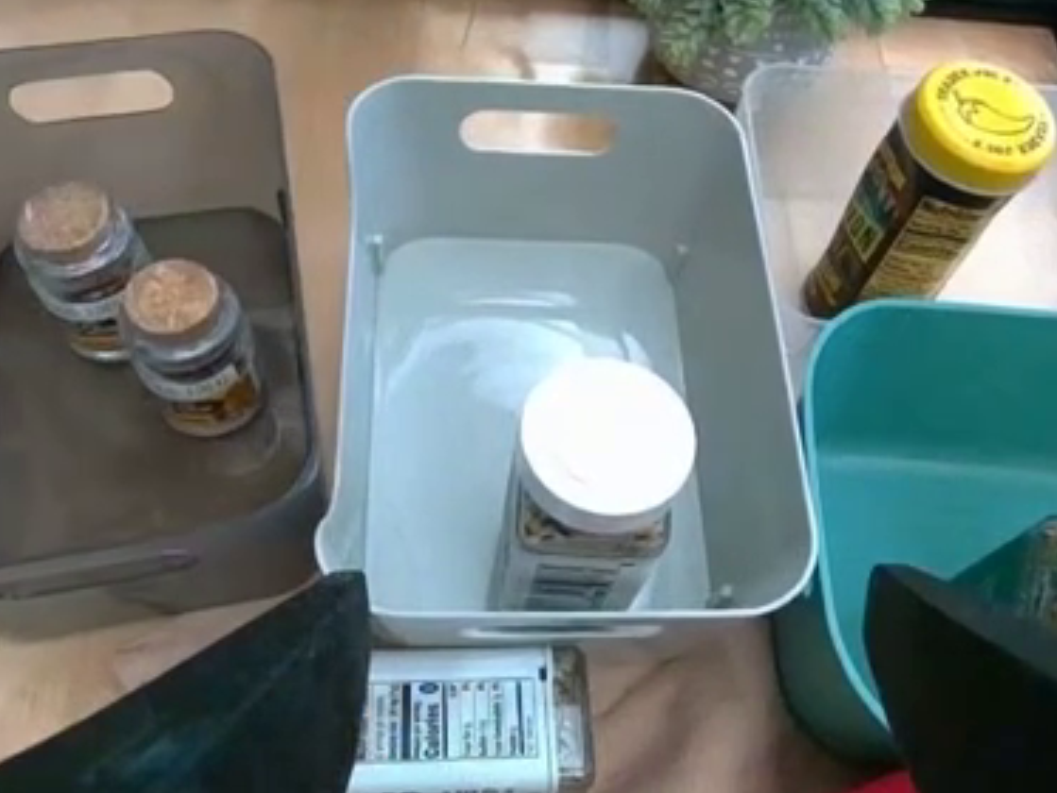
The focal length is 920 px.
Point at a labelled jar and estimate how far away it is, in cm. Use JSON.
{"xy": [80, 250], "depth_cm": 30.7}
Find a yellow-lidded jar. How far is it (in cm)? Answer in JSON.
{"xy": [962, 154], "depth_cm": 29.4}
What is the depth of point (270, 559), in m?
0.290
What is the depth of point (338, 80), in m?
0.437
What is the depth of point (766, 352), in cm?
30.2
